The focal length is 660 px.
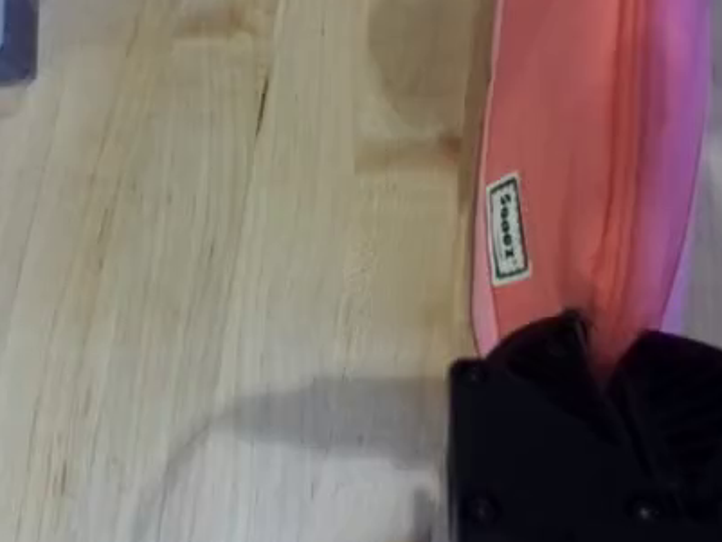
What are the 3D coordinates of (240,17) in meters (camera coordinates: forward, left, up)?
(0.320, 0.055, 0.118)

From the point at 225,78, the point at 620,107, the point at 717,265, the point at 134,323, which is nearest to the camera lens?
the point at 620,107

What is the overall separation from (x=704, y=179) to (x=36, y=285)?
0.943 ft

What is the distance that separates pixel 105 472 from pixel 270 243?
4.38 inches

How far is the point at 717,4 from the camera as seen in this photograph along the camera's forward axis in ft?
0.947

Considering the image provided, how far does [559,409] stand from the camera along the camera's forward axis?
0.470 ft

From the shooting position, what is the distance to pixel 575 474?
0.406 ft

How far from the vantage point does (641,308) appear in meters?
0.168

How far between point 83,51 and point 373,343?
195 mm

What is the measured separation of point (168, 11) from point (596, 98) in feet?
0.736

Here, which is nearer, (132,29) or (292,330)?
(292,330)

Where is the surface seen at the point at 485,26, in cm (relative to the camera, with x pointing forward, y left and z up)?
(30.1, -5.8, 11.3)

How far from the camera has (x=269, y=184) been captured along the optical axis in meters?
0.294

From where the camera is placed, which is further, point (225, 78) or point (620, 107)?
point (225, 78)

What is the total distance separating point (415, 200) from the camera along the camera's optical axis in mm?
282

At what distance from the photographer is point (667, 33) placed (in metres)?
0.173

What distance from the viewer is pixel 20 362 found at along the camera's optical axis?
0.287 metres

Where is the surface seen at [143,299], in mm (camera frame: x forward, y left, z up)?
(287, 90, -12)

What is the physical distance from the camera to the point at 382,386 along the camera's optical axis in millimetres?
262

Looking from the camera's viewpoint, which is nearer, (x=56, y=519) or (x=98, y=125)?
(x=56, y=519)

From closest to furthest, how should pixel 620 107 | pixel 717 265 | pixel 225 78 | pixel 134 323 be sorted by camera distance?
pixel 620 107 → pixel 717 265 → pixel 134 323 → pixel 225 78

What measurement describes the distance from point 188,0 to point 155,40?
25 millimetres

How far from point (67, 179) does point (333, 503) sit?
18.4 centimetres
